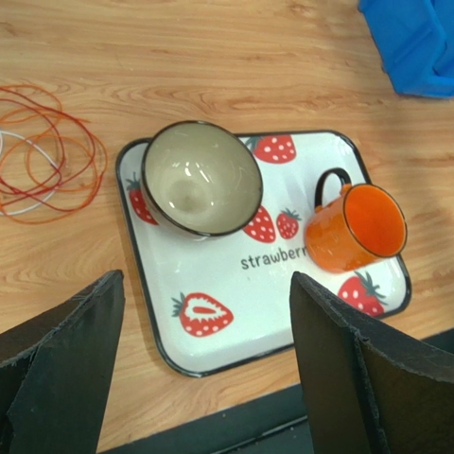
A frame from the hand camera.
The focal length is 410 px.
Which side should I shove the orange mug from, left or right, so it slides out of the frame across the closer side edge? Return JSON.
=> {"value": "left"}
Would turning the camera right swing it away from or toward the orange mug? Return JSON.
=> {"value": "toward"}
